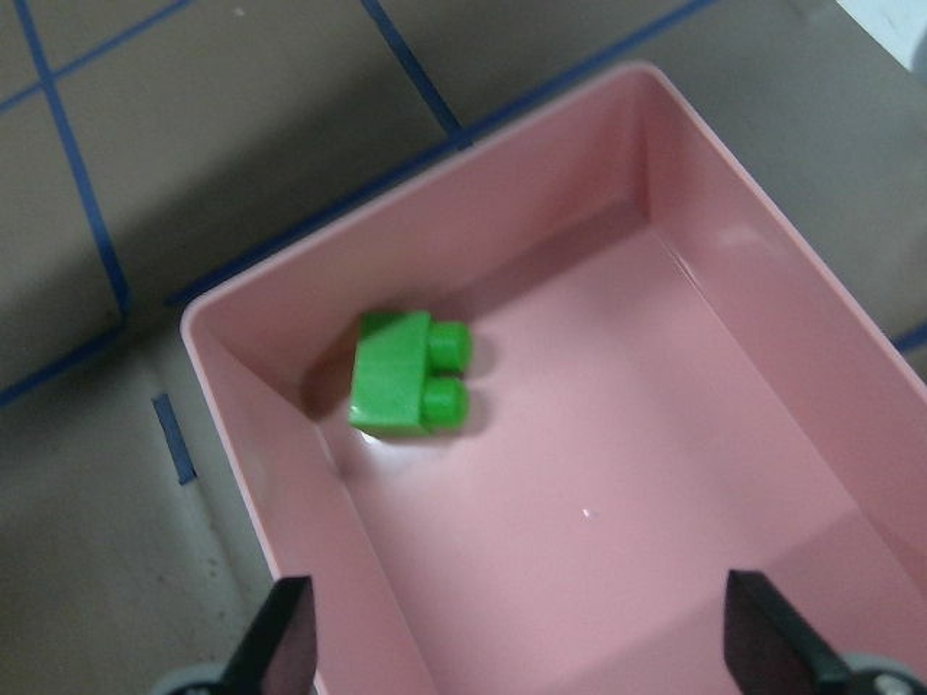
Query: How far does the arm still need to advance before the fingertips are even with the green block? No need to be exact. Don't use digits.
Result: Seven inches.
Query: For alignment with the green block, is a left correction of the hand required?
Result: Yep.
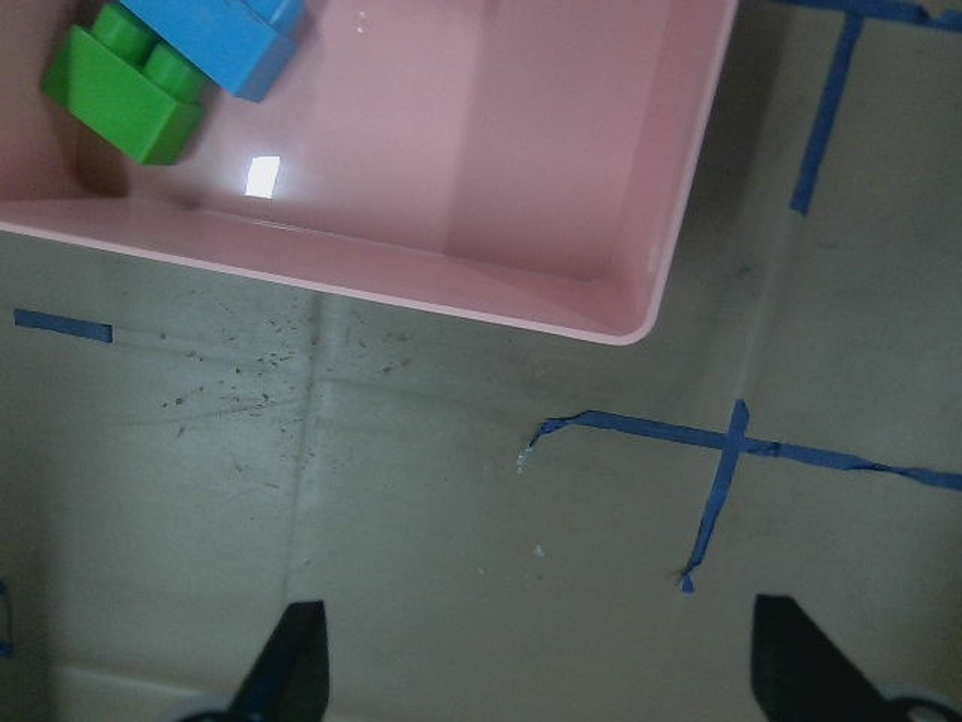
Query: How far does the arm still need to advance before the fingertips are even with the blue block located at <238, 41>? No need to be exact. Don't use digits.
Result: Eight inches.
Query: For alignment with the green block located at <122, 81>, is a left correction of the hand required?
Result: Yep.
